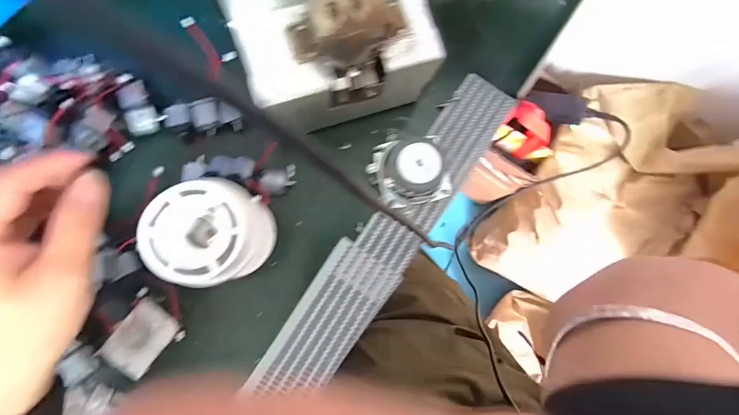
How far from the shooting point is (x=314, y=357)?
0.912ft

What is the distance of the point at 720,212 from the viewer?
62.6cm

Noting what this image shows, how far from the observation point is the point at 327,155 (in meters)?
0.299

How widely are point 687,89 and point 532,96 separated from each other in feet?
0.871

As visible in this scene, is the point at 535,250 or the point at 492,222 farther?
the point at 492,222

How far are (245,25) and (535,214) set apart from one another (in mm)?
780

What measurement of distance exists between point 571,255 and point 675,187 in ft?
0.723

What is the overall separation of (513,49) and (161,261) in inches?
12.74

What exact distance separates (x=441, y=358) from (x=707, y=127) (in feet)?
2.464

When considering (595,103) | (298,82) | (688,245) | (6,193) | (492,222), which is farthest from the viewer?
(492,222)

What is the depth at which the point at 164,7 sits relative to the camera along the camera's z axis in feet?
0.986

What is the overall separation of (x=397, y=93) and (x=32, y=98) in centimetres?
25.7

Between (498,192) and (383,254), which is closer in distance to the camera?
(383,254)

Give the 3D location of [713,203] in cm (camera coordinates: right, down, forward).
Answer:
(59.0, -0.7, 62.5)

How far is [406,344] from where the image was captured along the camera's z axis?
364mm

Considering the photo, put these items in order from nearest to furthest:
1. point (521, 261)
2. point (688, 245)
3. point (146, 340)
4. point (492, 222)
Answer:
point (146, 340) < point (688, 245) < point (521, 261) < point (492, 222)

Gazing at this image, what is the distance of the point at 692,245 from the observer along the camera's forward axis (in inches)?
25.87

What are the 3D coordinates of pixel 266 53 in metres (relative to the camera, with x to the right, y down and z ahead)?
(-0.062, -0.093, 0.219)

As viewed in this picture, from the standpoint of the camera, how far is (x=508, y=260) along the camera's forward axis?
89.9 cm

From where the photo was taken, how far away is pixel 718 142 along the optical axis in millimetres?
691

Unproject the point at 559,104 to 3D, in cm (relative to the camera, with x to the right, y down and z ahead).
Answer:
(39.3, -21.3, 75.4)

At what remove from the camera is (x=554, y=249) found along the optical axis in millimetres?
803

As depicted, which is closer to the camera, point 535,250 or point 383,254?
point 383,254
